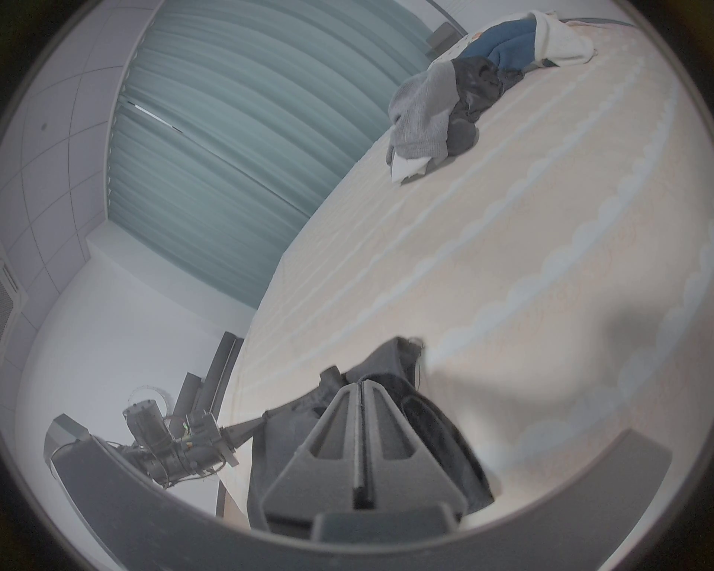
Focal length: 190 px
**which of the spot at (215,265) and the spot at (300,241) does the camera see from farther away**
The spot at (215,265)

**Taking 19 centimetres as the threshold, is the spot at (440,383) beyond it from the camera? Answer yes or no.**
No

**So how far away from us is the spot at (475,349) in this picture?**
About 10.7 centimetres

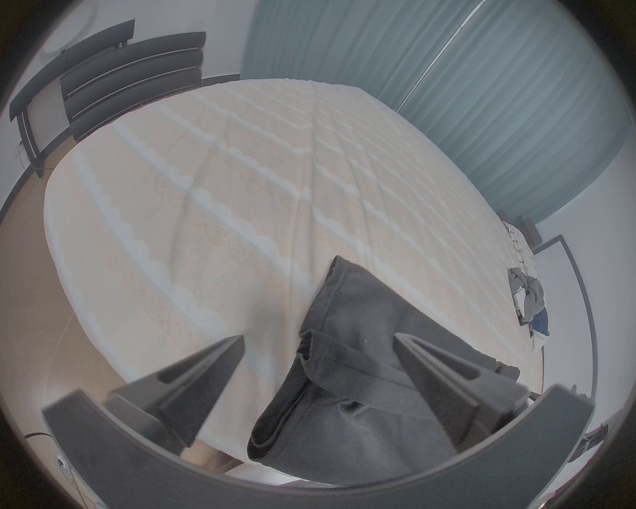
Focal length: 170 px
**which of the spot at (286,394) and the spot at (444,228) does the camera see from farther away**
The spot at (444,228)

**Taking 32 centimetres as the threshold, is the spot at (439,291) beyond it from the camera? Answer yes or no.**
No

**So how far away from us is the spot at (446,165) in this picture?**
About 67.4 centimetres

